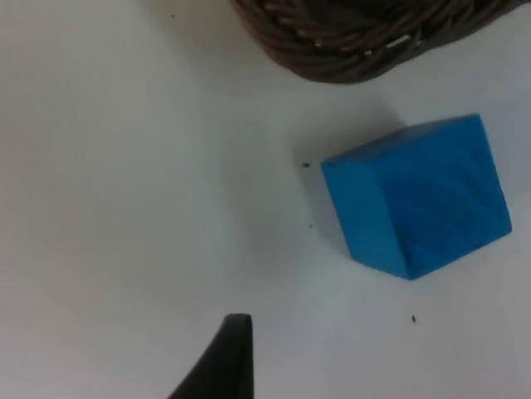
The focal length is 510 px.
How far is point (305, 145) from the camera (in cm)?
23.1
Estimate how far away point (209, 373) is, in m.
0.086
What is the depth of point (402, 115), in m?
0.244
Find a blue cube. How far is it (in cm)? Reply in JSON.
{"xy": [417, 195], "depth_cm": 19.1}
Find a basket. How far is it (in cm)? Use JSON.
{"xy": [327, 41], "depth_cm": 16.7}
